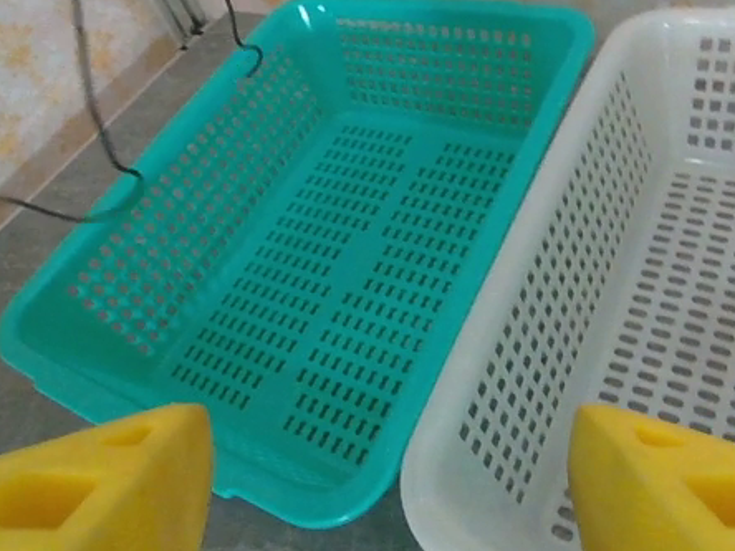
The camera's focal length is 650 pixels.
Question: Would a straight-line move of 80 cm from the gripper's fingertips be too short to reach the white basket at (x=701, y=272)?
Answer: no

Question: As seen in the picture, which way should the gripper move horizontally to close the gap between itself and the teal basket at (x=288, y=278)?
Answer: left

Question: If the gripper travels 20 cm the way it's pointing, do its fingertips pass the point level with the teal basket at (x=288, y=278)?
Answer: no

